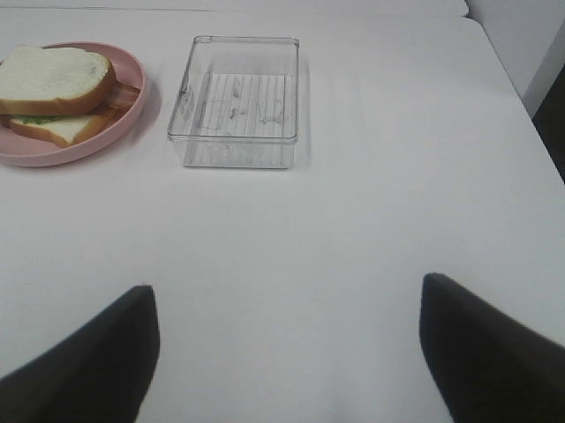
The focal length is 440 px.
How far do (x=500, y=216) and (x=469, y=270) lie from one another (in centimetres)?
7.8

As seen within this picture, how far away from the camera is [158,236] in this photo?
42.2 cm

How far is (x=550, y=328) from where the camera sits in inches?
14.38

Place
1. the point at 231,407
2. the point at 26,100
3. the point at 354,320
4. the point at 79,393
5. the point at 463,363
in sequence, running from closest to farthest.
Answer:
the point at 79,393, the point at 463,363, the point at 231,407, the point at 354,320, the point at 26,100

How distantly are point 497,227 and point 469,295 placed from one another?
367mm

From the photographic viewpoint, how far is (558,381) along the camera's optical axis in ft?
0.23

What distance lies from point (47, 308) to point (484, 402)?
0.38 meters

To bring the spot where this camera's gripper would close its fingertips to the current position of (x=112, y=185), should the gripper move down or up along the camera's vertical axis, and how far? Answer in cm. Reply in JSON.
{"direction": "up", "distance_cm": 4.1}

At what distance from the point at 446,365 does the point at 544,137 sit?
572 mm

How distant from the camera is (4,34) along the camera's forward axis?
642mm

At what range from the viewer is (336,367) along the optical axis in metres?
0.34

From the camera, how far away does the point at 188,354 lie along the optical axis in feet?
1.15

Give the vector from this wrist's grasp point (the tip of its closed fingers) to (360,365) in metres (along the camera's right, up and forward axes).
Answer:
(0.060, -0.101, 0.224)

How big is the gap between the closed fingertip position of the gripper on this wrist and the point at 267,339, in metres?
0.25

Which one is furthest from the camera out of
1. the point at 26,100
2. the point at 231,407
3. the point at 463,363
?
the point at 26,100

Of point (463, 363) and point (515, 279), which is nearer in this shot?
point (463, 363)

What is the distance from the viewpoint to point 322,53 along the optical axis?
2.031 ft

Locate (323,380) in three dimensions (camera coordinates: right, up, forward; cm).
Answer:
(3.1, -14.1, 33.7)

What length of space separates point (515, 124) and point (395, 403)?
0.36 metres

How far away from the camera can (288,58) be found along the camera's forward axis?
0.57 m

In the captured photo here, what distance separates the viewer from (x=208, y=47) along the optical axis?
56.0cm

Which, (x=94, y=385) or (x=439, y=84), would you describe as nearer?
(x=94, y=385)

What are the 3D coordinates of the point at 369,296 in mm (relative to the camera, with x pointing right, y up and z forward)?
(75, -88, 381)

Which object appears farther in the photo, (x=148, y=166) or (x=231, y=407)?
(x=148, y=166)

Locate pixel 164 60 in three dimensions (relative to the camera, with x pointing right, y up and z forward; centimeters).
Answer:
(-16.1, 18.4, 60.6)

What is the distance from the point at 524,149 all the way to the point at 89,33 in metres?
0.60

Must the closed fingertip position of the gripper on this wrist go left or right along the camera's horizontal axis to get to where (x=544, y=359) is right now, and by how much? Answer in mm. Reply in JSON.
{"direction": "right", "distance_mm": 45}
